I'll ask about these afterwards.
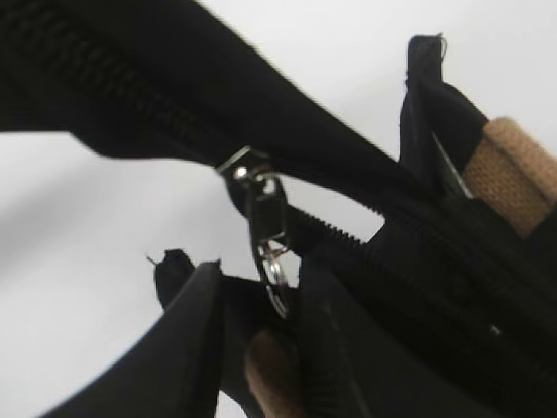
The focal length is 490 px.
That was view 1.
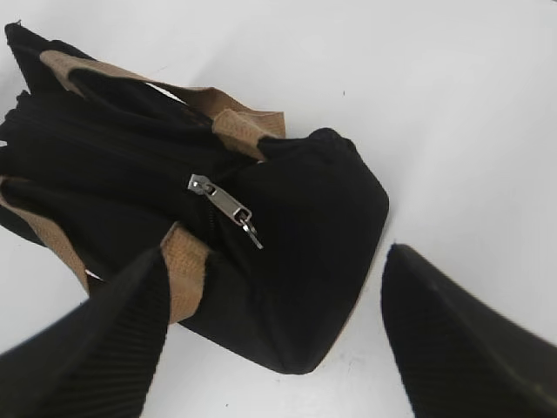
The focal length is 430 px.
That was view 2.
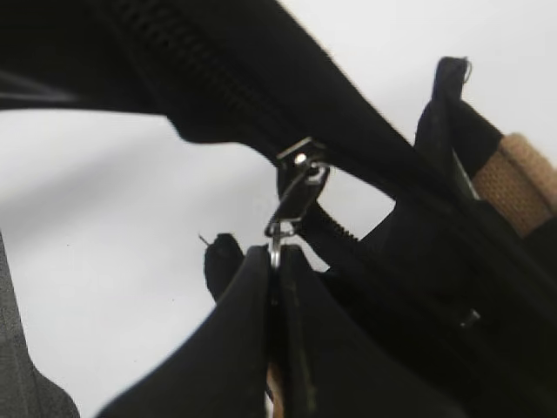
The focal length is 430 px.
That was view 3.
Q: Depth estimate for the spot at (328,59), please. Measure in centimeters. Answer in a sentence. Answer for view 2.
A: From where the picture was taken, the spot at (328,59) is about 39.5 cm away.
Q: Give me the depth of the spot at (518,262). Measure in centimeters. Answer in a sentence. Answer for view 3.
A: From where the picture was taken, the spot at (518,262) is about 11.2 cm away.
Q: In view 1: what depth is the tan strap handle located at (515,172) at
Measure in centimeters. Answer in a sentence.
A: The distance from the camera to the tan strap handle located at (515,172) is 13.8 cm.
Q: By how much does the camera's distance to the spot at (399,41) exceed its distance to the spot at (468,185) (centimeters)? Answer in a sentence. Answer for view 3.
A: The extra depth of the spot at (399,41) over the spot at (468,185) is 21.0 cm.
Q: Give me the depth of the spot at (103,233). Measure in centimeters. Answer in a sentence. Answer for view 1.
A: Measured from the camera, the spot at (103,233) is 34.9 cm away.
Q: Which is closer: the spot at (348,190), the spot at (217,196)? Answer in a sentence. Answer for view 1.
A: Weighing the spot at (348,190) against the spot at (217,196) for camera distance, the nearer is the spot at (348,190).
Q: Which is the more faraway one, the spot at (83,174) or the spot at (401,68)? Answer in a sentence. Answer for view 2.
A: Between the spot at (83,174) and the spot at (401,68), the more distant from the lens is the spot at (401,68).
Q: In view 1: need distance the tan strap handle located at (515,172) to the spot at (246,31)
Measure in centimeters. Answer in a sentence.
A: Going straight from the tan strap handle located at (515,172) to the spot at (246,31) covers 29.7 cm.
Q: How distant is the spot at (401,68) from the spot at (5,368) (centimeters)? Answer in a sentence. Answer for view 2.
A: The distance from the spot at (5,368) to the spot at (401,68) is 37.1 cm.
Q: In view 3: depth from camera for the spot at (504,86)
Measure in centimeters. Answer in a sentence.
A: The z-distance from the camera to the spot at (504,86) is 33.0 cm.
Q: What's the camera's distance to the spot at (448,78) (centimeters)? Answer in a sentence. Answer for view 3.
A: The camera depth at the spot at (448,78) is 14.8 cm.
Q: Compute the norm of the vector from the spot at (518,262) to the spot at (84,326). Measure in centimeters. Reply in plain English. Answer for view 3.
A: Straight-line distance, the spot at (518,262) to the spot at (84,326): 29.9 cm.
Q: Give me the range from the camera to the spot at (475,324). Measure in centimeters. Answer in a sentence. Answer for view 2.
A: The distance from the camera to the spot at (475,324) is 8.0 cm.
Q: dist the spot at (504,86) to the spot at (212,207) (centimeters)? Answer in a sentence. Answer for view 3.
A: The spot at (504,86) and the spot at (212,207) sit about 24.3 cm from each other.
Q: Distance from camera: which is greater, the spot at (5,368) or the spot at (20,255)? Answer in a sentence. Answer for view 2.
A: Of the spot at (5,368) and the spot at (20,255), the camera is farther from the spot at (20,255).
